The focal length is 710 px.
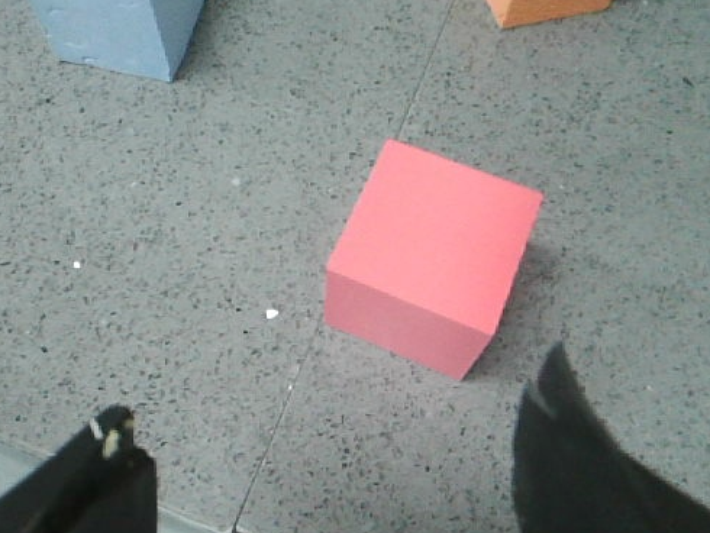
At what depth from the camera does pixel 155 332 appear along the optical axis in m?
0.297

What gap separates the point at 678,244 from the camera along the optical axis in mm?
328

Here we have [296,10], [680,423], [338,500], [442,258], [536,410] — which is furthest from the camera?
[296,10]

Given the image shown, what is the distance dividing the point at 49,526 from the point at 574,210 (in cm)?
29.2

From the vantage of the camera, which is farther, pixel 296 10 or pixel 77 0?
pixel 296 10

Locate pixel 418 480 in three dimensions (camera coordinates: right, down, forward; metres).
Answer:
(0.024, 0.082, 0.278)

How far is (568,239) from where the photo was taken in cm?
32.6

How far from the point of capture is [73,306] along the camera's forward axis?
0.299 meters

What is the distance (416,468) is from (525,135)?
0.550ft

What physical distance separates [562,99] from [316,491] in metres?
0.222

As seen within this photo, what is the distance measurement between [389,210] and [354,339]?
6.7 cm

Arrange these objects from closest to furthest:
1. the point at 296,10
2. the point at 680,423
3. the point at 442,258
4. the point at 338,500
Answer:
1. the point at 442,258
2. the point at 338,500
3. the point at 680,423
4. the point at 296,10

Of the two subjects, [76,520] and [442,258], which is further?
[442,258]

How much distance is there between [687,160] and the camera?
1.140 ft

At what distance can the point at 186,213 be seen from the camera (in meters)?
0.321

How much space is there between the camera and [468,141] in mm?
346

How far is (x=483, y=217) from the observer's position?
0.852 ft

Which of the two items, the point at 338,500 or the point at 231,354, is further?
the point at 231,354

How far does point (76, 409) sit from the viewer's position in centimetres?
28.2

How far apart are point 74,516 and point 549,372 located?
0.076 m

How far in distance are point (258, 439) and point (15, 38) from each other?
241 millimetres

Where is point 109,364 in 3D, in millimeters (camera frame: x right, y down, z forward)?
(-101, 40, 290)

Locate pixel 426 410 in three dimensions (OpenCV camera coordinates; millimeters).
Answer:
(29, 58, 290)
